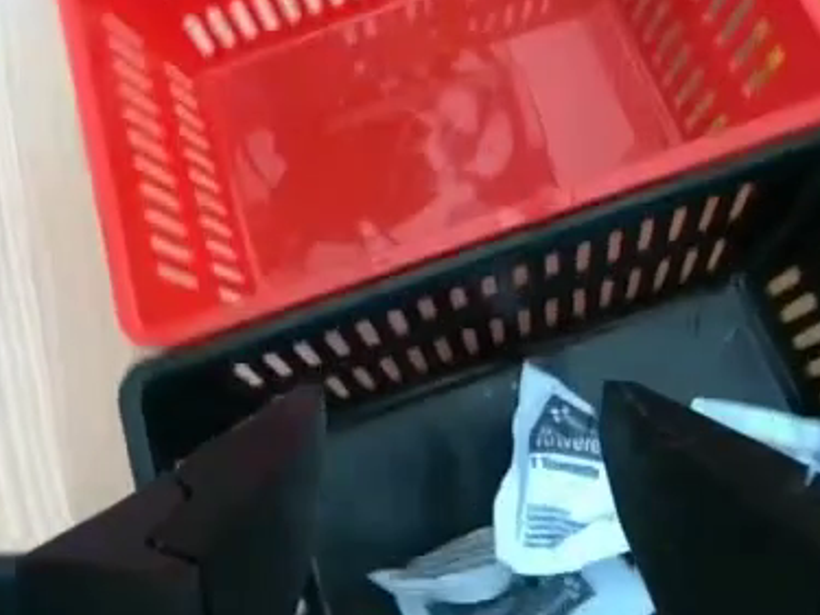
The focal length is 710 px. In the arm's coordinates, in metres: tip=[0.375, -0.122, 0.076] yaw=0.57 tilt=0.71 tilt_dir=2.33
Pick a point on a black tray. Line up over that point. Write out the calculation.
Black tray: pixel (412, 364)
Spot straight below the gripper: (479, 459)
Gap right in the image: about -0.015 m
Gap up in the image: about 0.021 m
Image right, in the arm's axes = (cos(yaw), sin(yaw)) = (cos(0.57), sin(0.57)) = (0.842, 0.540)
Image up, in the arm's axes = (-sin(yaw), cos(yaw)) = (-0.540, 0.842)
Move = gap right * image right + gap up * image up = -0.015 * (0.842, 0.540) + 0.021 * (-0.540, 0.842) = (-0.024, 0.010) m
Goal = tip + move = (0.375, -0.122) + (-0.024, 0.010) = (0.351, -0.112) m
Length of the move = sqrt((-0.024)^2 + 0.010^2) = 0.026 m
Already lined up (within 0.02 m)? 0.026 >= 0.02, so no
